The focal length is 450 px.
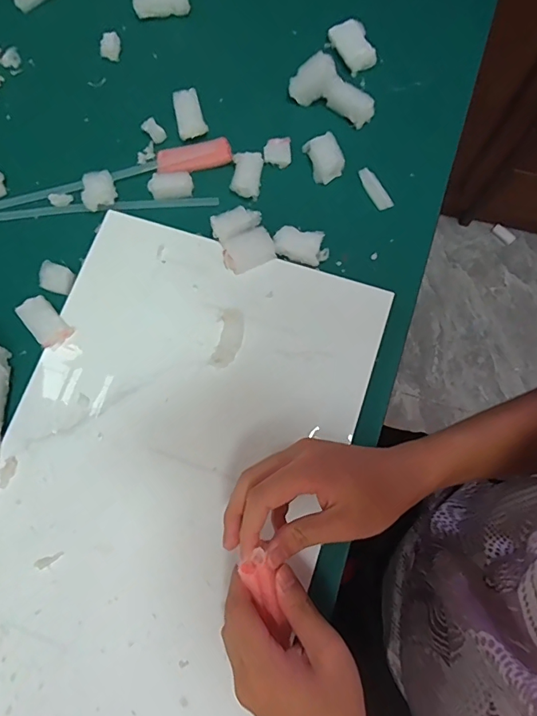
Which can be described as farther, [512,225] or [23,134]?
[512,225]

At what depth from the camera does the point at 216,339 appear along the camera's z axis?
0.421 m

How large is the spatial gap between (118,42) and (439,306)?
3.131 feet

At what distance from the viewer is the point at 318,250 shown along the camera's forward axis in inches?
17.23

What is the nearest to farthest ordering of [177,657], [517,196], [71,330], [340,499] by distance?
1. [340,499]
2. [177,657]
3. [71,330]
4. [517,196]

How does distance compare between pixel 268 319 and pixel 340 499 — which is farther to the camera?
pixel 268 319

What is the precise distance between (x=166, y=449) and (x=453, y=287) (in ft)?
3.379

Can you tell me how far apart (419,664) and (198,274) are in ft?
1.301

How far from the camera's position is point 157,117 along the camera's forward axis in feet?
1.586

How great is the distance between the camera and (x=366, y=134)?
1.541ft

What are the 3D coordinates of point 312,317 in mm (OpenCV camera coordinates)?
(42, -39, 427)

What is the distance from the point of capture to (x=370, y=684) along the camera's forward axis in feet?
1.597

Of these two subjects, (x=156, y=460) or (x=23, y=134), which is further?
(x=23, y=134)

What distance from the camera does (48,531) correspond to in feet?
1.267

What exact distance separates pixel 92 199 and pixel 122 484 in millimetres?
279

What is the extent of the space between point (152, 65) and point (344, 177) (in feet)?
0.841

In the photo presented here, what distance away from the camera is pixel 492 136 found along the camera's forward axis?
0.978 meters

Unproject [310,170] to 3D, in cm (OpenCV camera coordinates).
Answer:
(4.4, -19.4, 46.3)

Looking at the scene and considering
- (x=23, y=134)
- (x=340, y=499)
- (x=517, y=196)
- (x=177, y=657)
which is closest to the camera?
(x=340, y=499)

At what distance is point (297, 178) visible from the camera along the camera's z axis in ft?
1.515

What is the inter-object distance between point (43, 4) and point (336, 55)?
1.121 feet

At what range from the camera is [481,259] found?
1218 mm

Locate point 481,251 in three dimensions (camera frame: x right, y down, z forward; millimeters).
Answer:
(580, -290, 1218)
